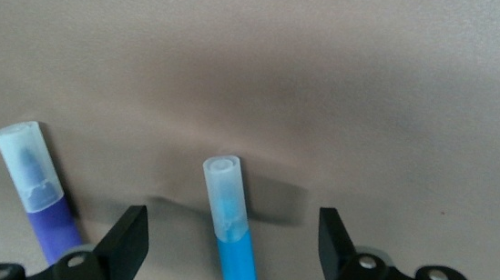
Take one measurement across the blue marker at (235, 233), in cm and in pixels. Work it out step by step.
Physical size ≈ 1.4 cm
Endpoints: (217, 236), (248, 231)
Size in pixels = √((248 − 217)² + (236 − 231)²) = 31 px
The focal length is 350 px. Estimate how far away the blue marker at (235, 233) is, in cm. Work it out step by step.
Depth = focal length × physical size ÷ size in pixels = 350 × 1.4 ÷ 31 = 15.8 cm
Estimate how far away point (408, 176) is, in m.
0.159
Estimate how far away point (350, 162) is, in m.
0.156
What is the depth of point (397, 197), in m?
0.162
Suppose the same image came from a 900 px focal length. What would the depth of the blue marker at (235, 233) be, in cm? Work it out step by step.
Depth = focal length × physical size ÷ size in pixels = 900 × 1.4 ÷ 31 = 40.6 cm
